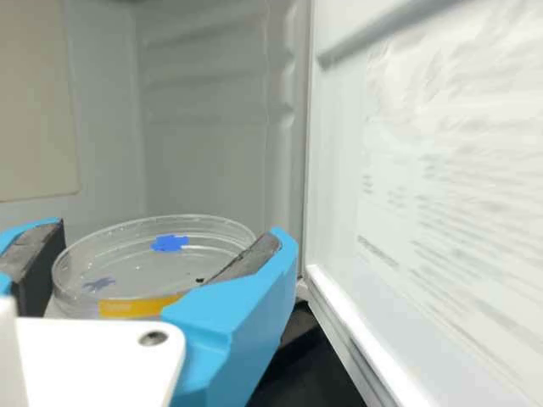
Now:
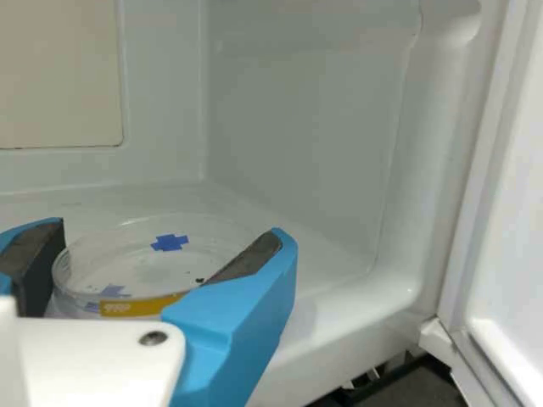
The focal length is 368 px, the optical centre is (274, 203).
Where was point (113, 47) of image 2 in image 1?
[70, 121]
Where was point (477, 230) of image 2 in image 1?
[309, 222]
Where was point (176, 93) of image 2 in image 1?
[119, 150]
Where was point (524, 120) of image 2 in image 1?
[317, 166]
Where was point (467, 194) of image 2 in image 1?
[303, 204]
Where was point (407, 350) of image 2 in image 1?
hidden
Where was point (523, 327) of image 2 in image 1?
[327, 266]
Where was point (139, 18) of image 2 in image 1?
[90, 99]
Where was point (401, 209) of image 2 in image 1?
[274, 216]
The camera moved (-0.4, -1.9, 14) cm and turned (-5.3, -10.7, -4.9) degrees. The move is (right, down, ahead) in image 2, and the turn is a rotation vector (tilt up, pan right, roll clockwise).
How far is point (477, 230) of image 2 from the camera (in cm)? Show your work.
In image 1: (309, 222)
Lens distortion: small
Without the rotation = (309, 222) rotated by (5.3, 10.7, 4.9) degrees = (380, 194)
Shift in x = 380 - 477 = -97 px
Pixels from centre = 380 - 274 = 106 px
Depth = (focal length * move right - pixels from centre * move ahead) / shift = (368 * (-0.4) - 106 * 14) / (-97) = (-147.2 - 1484) / (-97) = -1631.2 / (-97) = 16.8 cm
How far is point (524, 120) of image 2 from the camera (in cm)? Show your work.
In image 1: (317, 166)
Lens distortion: small
Without the rotation = (317, 166) rotated by (5.3, 10.7, 4.9) degrees = (395, 136)
Shift in x = 395 - 524 = -129 px
Pixels from centre = 395 - 274 = 121 px
Depth = (focal length * move right - pixels from centre * move ahead) / shift = (368 * (-0.4) - 121 * 14) / (-129) = (-147.2 - 1694) / (-129) = -1841.2 / (-129) = 14.3 cm
